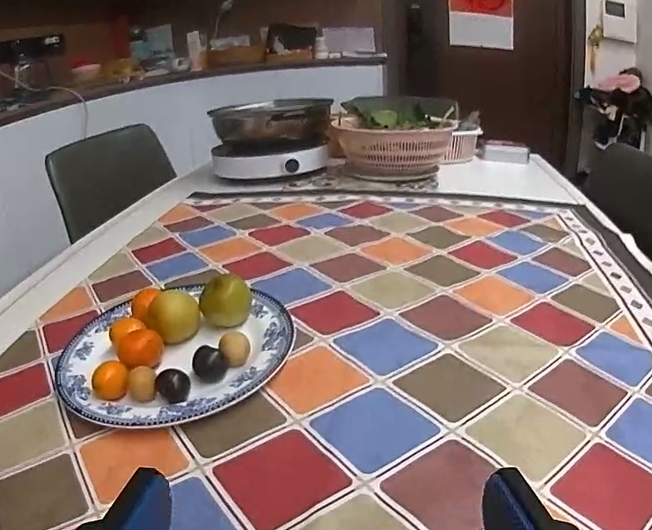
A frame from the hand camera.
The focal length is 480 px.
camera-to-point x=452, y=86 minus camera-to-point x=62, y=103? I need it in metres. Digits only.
1.06

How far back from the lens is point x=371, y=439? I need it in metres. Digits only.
0.31

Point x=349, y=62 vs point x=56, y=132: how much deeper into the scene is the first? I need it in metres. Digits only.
0.71

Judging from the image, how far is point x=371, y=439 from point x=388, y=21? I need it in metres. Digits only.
2.20

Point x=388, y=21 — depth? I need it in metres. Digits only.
2.08

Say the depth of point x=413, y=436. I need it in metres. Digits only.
0.31

